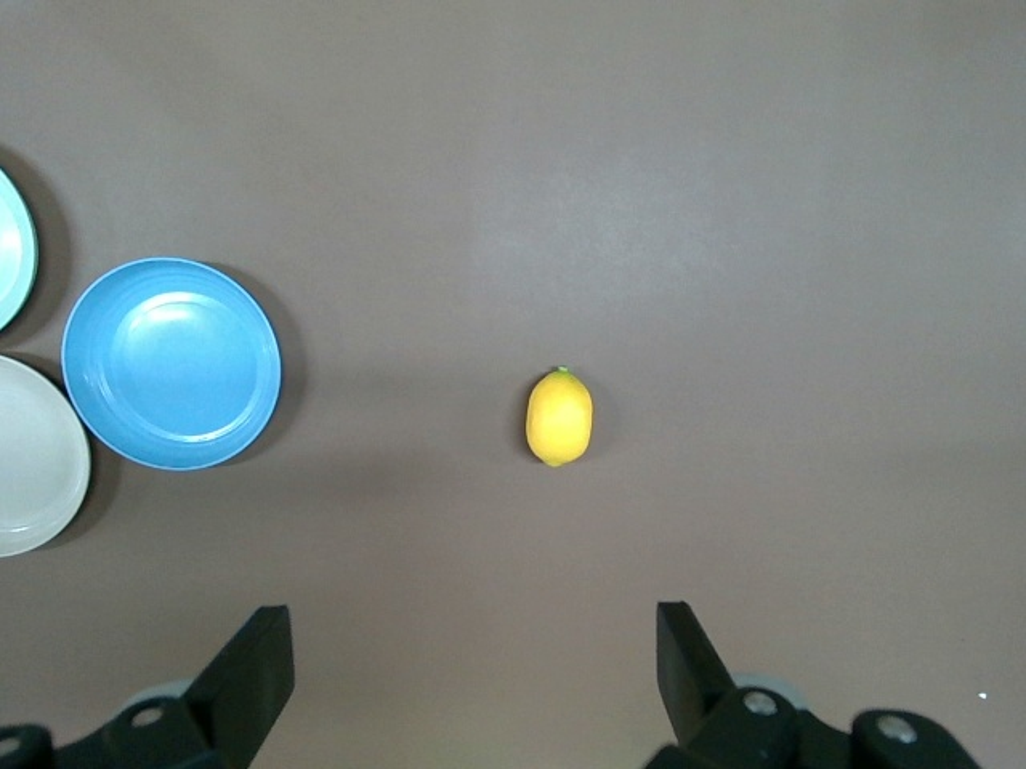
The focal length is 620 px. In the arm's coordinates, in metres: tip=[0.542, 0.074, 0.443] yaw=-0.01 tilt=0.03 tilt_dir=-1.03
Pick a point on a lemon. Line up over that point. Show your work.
Lemon: pixel (561, 399)
Going straight down, the gripper lands at: (494, 383)
Error right in the picture ≈ 0.061 m
Error up in the picture ≈ -0.009 m
Picture right, in the arm's axes = (cos(yaw), sin(yaw)) = (cos(-0.01), sin(-0.01)) = (1.000, -0.010)
Picture up, in the arm's axes = (-sin(yaw), cos(yaw)) = (0.010, 1.000)
Move = error right × picture right + error up × picture up = 0.061 × (1.000, -0.010) + (-0.009) × (0.010, 1.000) = (0.061, -0.010) m
Goal = tip + move = (0.542, 0.074) + (0.061, -0.010) = (0.603, 0.064) m
Distance to move = √(0.061² + (-0.010)²) = 0.062 m
Lined up already (within 0.02 m)? 0.062 ≥ 0.02, so no
